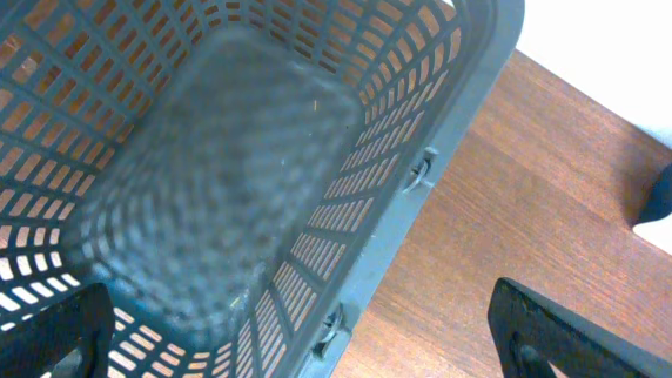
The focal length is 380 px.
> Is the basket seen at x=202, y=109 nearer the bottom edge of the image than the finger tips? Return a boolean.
False.
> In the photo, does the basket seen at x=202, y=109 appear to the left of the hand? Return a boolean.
true
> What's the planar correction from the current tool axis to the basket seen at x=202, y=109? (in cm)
12.9 cm to the left; 7.4 cm down.
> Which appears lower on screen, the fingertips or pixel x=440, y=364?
Pixel x=440, y=364.
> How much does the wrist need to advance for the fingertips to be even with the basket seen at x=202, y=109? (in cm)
Approx. 39.3 cm.
